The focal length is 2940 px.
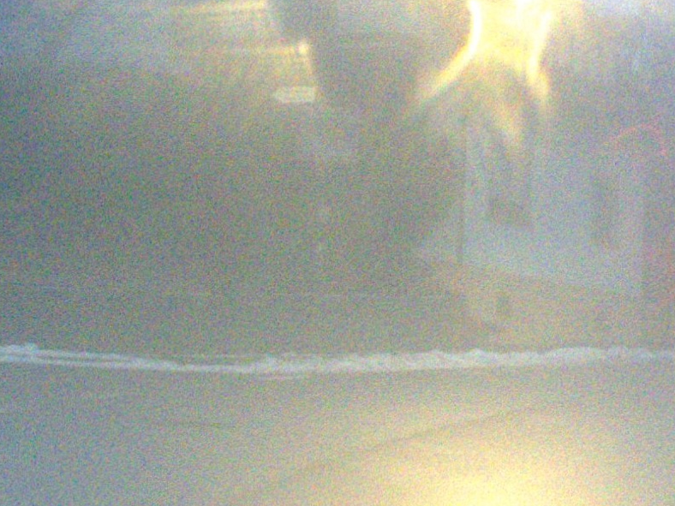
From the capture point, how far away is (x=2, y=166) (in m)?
36.8

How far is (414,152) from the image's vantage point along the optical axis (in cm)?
4517

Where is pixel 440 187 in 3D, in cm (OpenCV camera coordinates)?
(159, -101, 4516)

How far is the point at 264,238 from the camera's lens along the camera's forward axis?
39483 millimetres

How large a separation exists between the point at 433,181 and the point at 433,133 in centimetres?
86

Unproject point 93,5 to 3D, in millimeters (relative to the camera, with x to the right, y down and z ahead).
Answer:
(-4889, -4932, 59156)

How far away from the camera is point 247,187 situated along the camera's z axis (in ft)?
129

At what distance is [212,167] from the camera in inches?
1483

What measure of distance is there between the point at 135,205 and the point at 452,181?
8.52 metres

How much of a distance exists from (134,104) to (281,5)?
15.1 m

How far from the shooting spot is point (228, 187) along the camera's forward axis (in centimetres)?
3927

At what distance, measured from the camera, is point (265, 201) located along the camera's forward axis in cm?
3937

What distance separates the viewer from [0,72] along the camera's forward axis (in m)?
38.1

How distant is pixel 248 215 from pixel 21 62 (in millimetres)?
3680

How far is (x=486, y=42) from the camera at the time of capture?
50.7m

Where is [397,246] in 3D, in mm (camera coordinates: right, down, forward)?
(884, -106, 43509)

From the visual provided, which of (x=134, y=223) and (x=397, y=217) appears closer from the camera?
(x=134, y=223)

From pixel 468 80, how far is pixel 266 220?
39.9 ft

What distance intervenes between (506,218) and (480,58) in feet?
9.29
